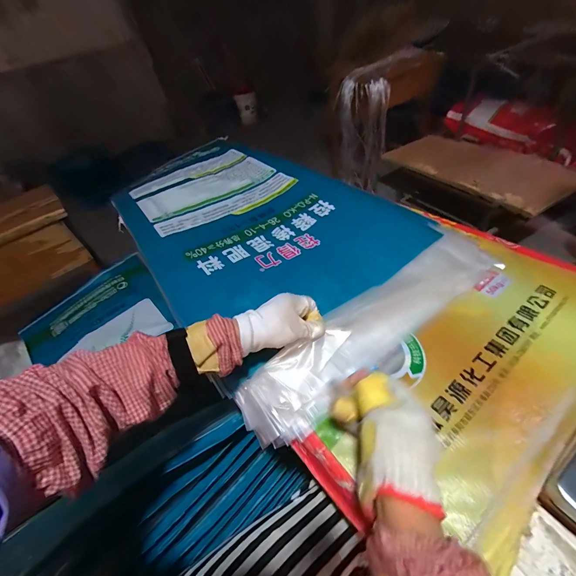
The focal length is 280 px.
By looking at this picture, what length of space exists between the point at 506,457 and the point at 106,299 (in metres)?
1.103

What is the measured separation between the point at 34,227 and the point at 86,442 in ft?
2.961

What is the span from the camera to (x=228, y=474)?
480 mm

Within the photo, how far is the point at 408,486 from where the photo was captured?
0.658 ft

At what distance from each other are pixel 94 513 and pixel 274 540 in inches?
9.22

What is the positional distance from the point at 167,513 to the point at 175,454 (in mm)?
105

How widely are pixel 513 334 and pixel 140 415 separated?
48.1cm

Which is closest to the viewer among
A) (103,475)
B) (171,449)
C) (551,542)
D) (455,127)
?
(551,542)

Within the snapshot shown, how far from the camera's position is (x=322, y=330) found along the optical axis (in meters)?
0.390

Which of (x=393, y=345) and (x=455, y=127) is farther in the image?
(x=455, y=127)

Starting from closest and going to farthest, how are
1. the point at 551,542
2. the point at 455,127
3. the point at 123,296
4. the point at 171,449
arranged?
the point at 551,542 < the point at 171,449 < the point at 123,296 < the point at 455,127

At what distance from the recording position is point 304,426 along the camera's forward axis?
35.2cm

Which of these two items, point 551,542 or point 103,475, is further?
point 103,475

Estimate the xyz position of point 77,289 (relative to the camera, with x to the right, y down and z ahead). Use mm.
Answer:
(-766, 6, 1011)

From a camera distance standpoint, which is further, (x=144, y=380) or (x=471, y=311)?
(x=471, y=311)

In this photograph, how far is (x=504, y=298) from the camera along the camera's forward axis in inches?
17.15

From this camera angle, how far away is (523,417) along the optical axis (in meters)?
0.316

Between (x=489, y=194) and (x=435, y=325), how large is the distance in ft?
4.391

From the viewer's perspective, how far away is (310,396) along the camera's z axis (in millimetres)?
360

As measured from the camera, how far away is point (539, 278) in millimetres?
456

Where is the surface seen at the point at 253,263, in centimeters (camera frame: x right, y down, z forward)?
(-6.6, -4.7, 53.2)

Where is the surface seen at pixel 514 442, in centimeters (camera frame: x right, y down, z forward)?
(24.8, 16.8, 30.4)

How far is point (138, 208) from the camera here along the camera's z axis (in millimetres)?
750
